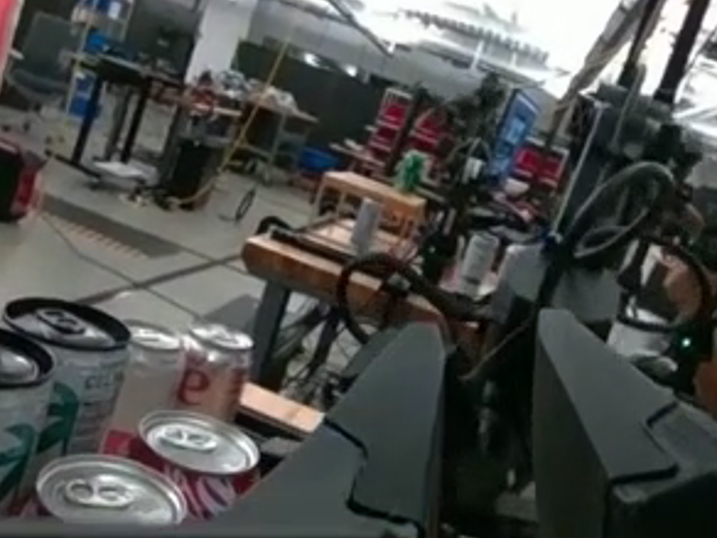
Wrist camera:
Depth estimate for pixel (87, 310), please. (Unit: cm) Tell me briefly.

36.9 cm, roughly.

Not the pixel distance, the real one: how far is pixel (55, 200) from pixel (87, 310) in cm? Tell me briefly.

About 484.8 cm, straight-line.

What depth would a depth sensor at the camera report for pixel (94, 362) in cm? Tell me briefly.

Around 33.0 cm.

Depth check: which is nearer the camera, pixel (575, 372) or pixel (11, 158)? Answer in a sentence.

Pixel (575, 372) is nearer.

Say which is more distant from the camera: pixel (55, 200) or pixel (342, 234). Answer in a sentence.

It would be pixel (55, 200).

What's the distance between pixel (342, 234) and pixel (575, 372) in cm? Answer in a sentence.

It comes to 206.0 cm.

